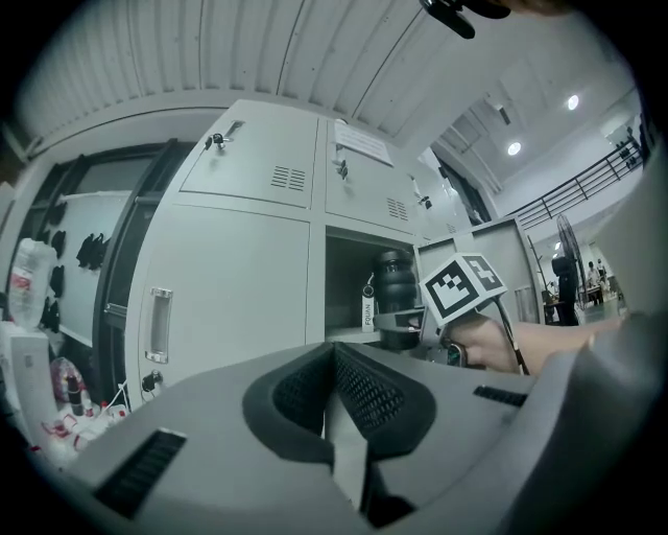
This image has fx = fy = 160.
the point at [242, 194] depth	25.9 cm
farther one between the point at [203, 241] and the point at [220, 177]	the point at [220, 177]
Distance (the point at [210, 229], the point at [203, 241])	2.5 cm
the point at [454, 149] z distance from camera	327.1 cm
